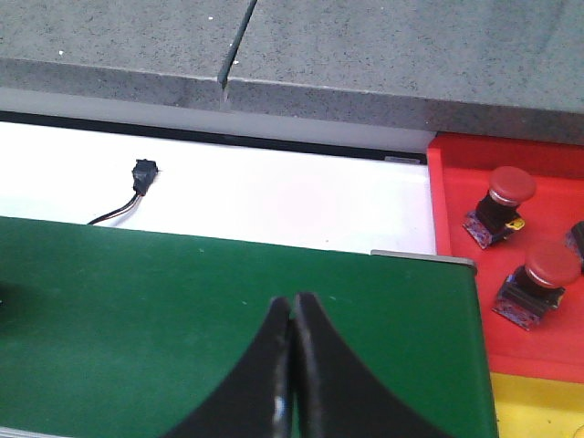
The distance separating the surface at <315, 235> and the surface at <314, 125> is roughly 12.6 centimetres.
The surface at <132, 130> and the surface at <169, 213> sit about 13.6 centimetres from each other.
The surface at <259, 131> is at a depth of 50.5 centimetres.
A straight line from the surface at <208, 173> to the surface at <259, 131> would be 7.6 centimetres long.
From the viewpoint of this photo, the surface at <132, 130> is 52.5 centimetres away.
The distance between the camera and the surface at <315, 235> comes out to 43.4 centimetres.
The camera is separated from the surface at <208, 173> by 48.4 centimetres.
